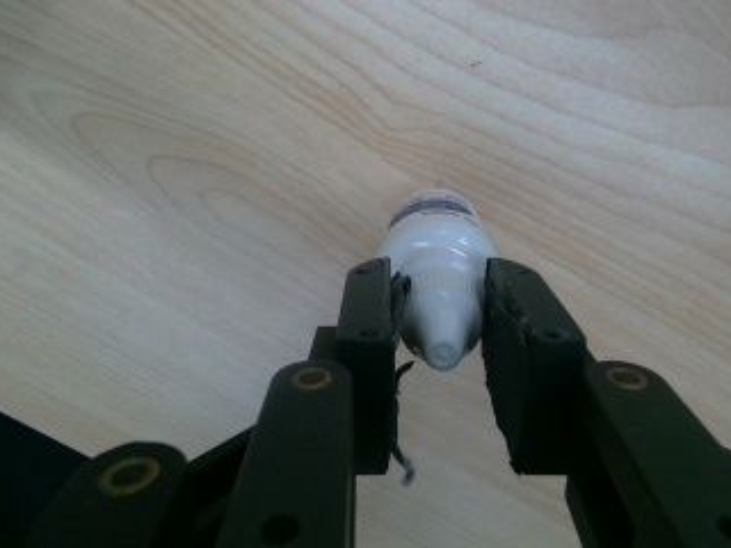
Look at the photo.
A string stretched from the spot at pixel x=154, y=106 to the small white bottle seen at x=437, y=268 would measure 127 millimetres.
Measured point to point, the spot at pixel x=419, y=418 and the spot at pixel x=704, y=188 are 134 millimetres apart.
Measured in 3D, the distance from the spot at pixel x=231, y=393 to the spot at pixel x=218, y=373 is 10 millimetres.
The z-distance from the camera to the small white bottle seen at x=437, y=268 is 106 millimetres.
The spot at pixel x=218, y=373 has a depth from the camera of 201 millimetres.
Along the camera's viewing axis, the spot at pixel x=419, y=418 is 197 millimetres out.
